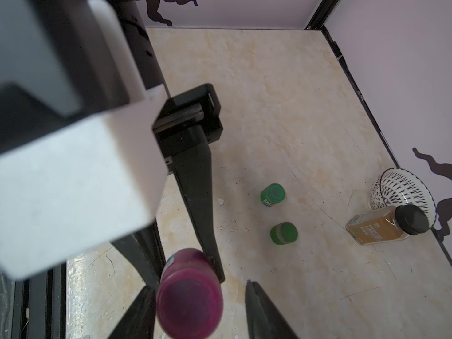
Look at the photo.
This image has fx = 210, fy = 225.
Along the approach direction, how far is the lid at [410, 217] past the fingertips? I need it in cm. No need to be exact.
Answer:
About 20 centimeters along the axis.
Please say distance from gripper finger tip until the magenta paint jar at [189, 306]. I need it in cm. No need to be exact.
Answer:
1 centimeter away.
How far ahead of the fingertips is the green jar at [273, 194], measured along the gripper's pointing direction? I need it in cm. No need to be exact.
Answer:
Roughly 26 centimeters.
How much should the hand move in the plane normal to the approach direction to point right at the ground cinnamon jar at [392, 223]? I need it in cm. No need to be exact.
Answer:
Move 31 centimeters to the right and 12 centimeters down.
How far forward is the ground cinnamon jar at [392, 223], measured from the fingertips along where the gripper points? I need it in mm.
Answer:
Something like 204 millimeters.
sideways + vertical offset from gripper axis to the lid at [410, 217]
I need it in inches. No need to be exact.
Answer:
The alignment correction needed for the lid at [410, 217] in gripper coordinates is 13 inches to the right and 4 inches down.
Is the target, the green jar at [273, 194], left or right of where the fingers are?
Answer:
The green jar at [273, 194]? right.
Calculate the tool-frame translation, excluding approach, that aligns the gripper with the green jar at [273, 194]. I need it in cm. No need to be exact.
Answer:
The alignment correction needed for the green jar at [273, 194] in the gripper's frame is 13 centimeters to the right and 10 centimeters down.
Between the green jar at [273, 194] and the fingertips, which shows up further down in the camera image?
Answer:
The fingertips are further down in the camera image.
